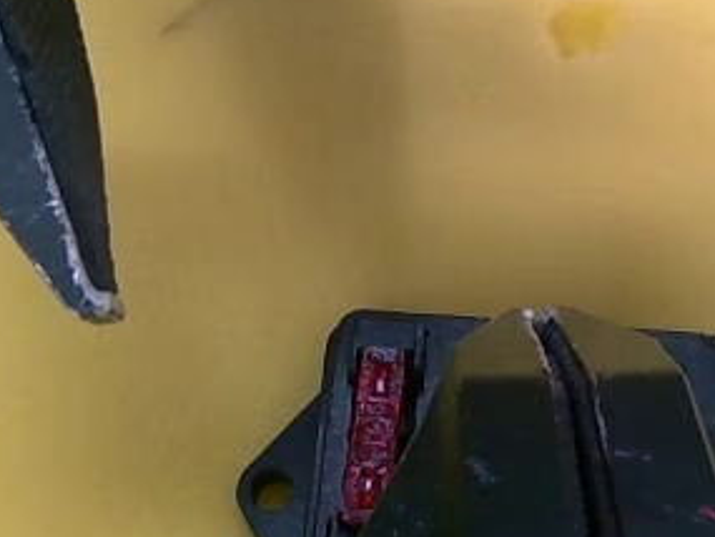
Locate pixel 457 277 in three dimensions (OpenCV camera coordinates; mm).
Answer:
(14, 2, 140)

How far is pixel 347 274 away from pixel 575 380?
6.5cm

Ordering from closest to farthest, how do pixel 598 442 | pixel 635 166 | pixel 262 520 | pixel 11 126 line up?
1. pixel 598 442
2. pixel 11 126
3. pixel 262 520
4. pixel 635 166

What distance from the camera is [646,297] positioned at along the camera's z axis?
0.14 meters

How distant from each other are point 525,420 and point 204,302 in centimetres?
7.5

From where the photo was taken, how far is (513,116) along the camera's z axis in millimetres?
152

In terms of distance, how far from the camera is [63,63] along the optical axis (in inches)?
4.00

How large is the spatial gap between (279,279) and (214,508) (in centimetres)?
3.2

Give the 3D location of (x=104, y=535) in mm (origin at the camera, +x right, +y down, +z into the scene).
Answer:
(-31, 33, 125)

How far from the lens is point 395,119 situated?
152 mm

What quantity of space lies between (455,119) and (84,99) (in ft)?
0.21

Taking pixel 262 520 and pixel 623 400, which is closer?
pixel 623 400

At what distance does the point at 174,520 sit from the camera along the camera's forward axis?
126mm

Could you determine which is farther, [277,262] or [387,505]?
[277,262]

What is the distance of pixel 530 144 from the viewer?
0.491 ft

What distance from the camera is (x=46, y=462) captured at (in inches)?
5.09

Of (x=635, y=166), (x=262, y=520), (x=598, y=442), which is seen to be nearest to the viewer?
(x=598, y=442)

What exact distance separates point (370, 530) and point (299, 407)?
0.06 metres

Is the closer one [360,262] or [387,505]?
[387,505]

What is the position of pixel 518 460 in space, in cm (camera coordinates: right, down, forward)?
(1.1, 1.3, 6.8)

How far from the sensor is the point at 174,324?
136 millimetres

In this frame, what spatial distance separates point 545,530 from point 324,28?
112mm

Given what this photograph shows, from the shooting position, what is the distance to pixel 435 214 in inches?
5.68
